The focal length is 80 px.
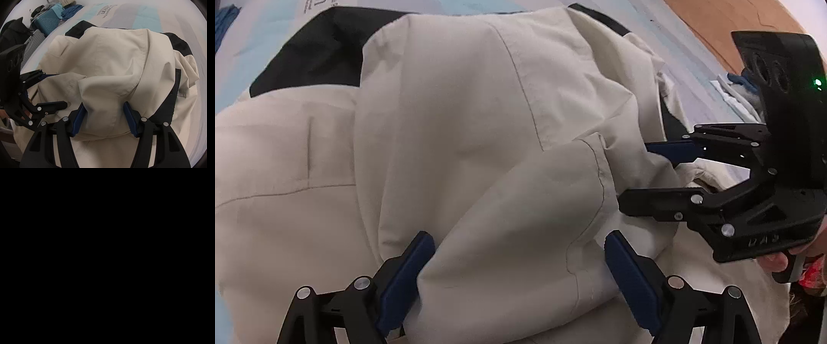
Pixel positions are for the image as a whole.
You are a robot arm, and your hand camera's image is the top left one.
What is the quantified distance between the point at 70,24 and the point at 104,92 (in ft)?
1.733

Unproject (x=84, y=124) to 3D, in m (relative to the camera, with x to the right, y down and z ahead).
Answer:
(-0.026, 0.053, 0.090)

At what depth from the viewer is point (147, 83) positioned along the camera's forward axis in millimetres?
82

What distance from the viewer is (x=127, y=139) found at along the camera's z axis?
0.344 ft

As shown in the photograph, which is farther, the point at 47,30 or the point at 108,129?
the point at 47,30

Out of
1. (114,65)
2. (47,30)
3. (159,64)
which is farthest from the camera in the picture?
(47,30)

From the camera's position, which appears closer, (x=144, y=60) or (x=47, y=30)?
(x=144, y=60)

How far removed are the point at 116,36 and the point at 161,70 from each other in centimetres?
8.6

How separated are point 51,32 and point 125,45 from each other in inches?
27.20

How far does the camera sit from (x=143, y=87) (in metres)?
0.085

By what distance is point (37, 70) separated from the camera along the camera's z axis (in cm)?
16.0

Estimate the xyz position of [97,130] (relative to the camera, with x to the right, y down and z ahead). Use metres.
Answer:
(-0.010, 0.060, 0.088)

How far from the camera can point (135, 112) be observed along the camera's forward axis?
3.10 inches

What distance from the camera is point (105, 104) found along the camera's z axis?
0.091 meters

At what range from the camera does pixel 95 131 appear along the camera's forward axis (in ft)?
0.289

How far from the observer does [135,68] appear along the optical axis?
93 mm

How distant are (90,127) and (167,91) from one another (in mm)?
111
